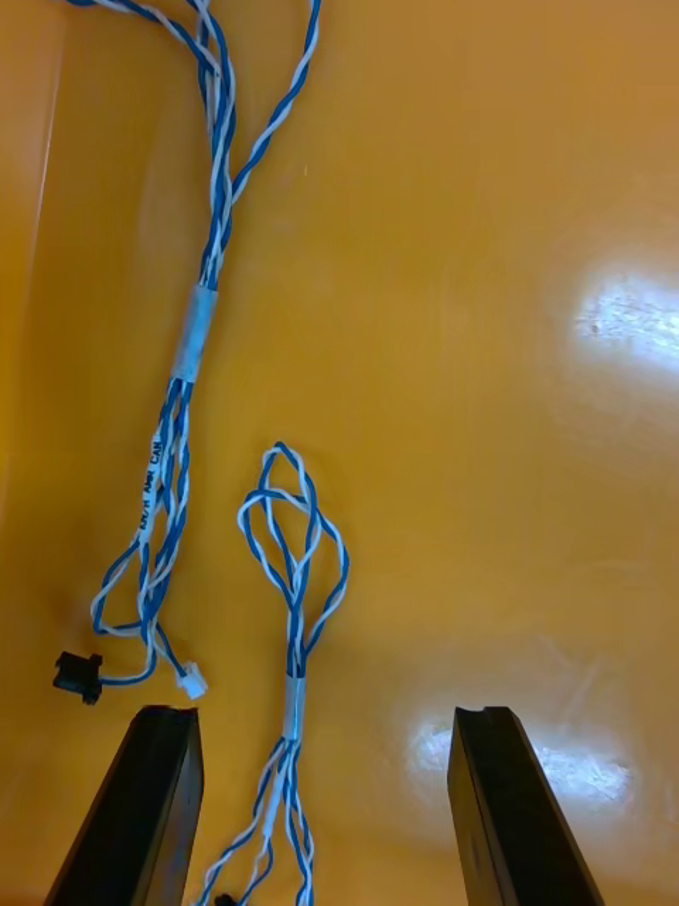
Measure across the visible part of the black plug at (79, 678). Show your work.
Actual size ≈ 1.0 cm
Opposite edges: (54, 676), (101, 680)
Apparent size = √((101 - 54)² + (680 - 676)²) = 47 px
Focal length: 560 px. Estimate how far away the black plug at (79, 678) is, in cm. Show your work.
Depth = focal length × actual size / apparent size = 560 × 1.0 / 47 = 11.9 cm
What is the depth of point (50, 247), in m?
0.115
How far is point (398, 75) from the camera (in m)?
0.108
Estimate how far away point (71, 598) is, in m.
0.136
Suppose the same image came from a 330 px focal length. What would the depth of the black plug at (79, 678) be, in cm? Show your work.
Depth = focal length × actual size / apparent size = 330 × 1.0 / 47 = 7.0 cm
